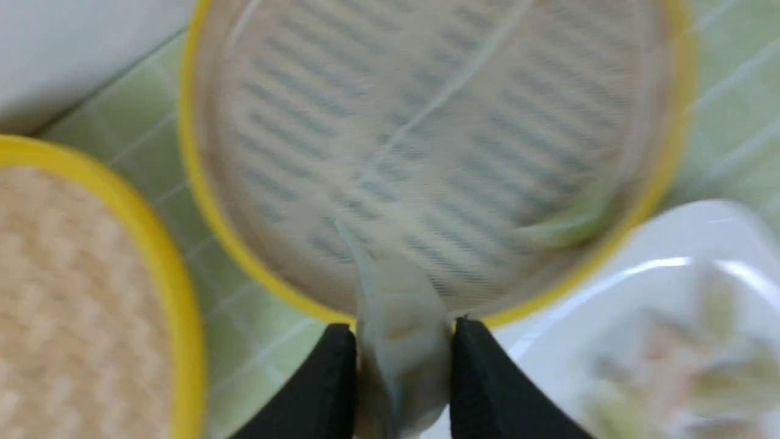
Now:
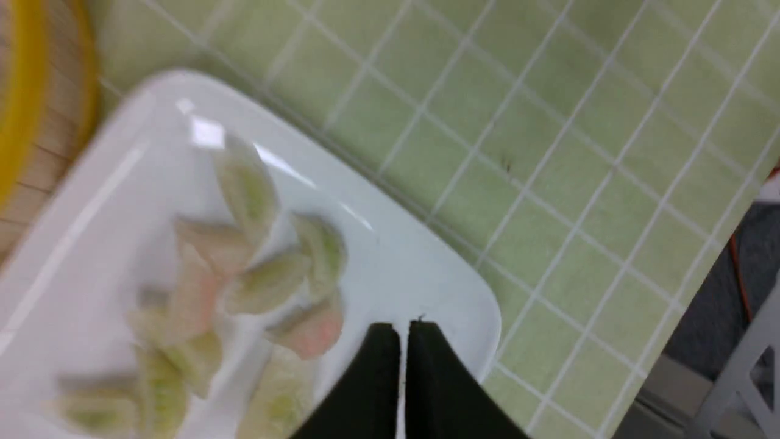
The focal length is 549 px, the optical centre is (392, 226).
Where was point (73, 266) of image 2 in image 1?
[554, 326]
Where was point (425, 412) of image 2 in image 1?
on the gripper
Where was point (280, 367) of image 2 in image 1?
out of view
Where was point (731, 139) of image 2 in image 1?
out of view
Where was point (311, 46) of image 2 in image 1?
out of view
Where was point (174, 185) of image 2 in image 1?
[659, 280]
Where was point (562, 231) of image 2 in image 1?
out of view
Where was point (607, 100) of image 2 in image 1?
out of view
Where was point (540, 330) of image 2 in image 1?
out of view
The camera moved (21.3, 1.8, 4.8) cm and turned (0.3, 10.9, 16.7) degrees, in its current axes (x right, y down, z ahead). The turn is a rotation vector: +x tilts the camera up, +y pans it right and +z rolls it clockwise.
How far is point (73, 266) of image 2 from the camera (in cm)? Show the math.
In image 1: (554, 326)
Lens distortion: small
Corrected for the turn = (554, 326) rotated by (-0.3, -10.9, -16.7) degrees = (468, 291)
Disparity in x = 468 - 73 = 395 px
Pixels from centre = 468 - 392 = 76 px
Depth = (focal length · move right - pixels from centre · move ahead) / disparity = (549 · 21.3 - 76 · 4.8) / 395 = (11693.7 - 364.8) / 395 = 11328.9 / 395 = 28.7 cm
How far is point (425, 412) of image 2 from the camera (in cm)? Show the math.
In image 1: it moves with the camera, so can't triangulate
Estimated depth ≈ 8.6 cm
